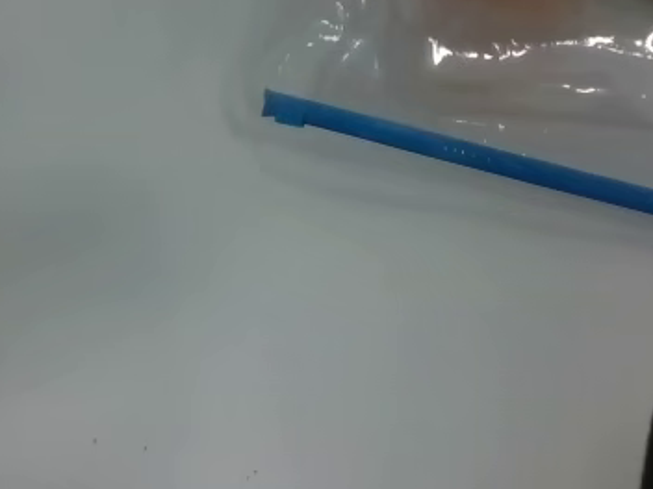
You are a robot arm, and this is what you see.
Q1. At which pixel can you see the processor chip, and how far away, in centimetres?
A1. Not in the image.

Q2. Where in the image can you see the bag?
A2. (594,76)

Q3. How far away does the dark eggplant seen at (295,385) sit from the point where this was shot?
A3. Dark eggplant not found.

